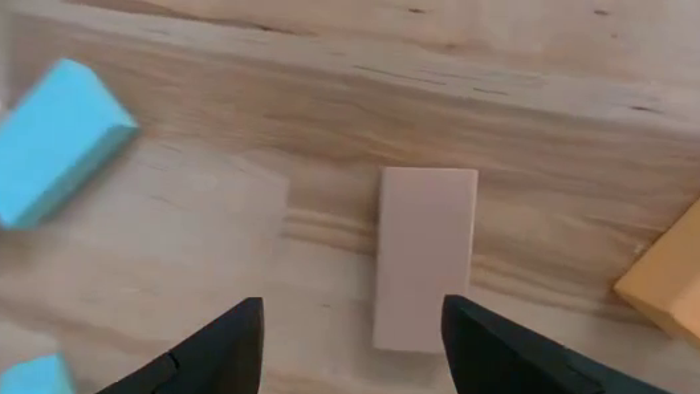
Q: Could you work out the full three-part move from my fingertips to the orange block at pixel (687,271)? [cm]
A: right by 9.2 cm, up by 0.6 cm and forward by 1.2 cm
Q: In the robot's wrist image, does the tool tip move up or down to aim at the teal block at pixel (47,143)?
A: up
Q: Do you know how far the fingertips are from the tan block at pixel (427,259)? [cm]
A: 5.4 cm
